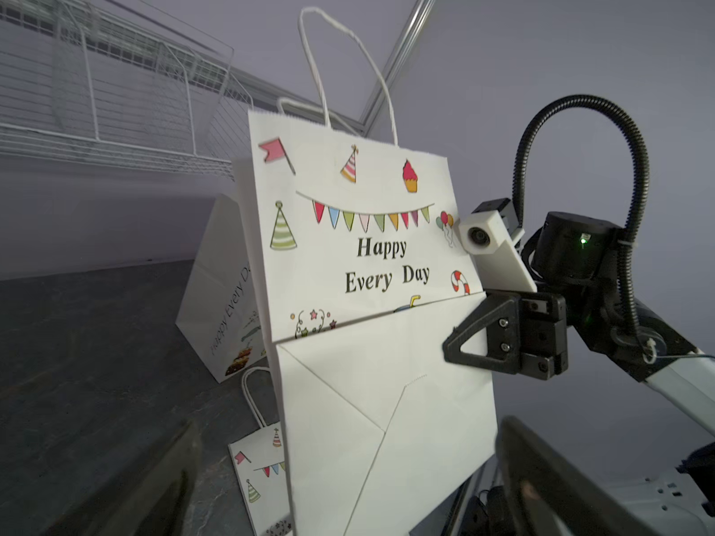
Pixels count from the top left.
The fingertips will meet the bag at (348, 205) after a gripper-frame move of 0.00 m right, 0.03 m up and 0.14 m forward.
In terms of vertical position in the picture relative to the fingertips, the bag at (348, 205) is further up.
